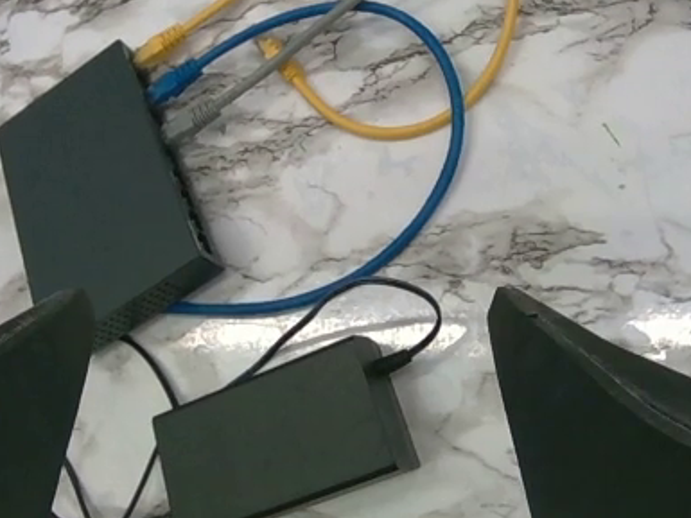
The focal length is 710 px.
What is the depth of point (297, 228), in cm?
36.1
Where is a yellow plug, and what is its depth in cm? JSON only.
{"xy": [268, 45], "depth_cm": 38.4}
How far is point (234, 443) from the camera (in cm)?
30.1
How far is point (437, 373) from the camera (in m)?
0.314
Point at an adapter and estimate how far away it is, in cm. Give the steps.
Pixel: (307, 431)
Edges: (165, 477), (396, 398)
Apparent size = sqrt((396 - 165)^2 + (477 - 398)^2) = 244 px
Real size ≈ 10.7 cm
Distance = focal length * real size / apparent size = 710 * 10.7 / 244 = 31.1 cm
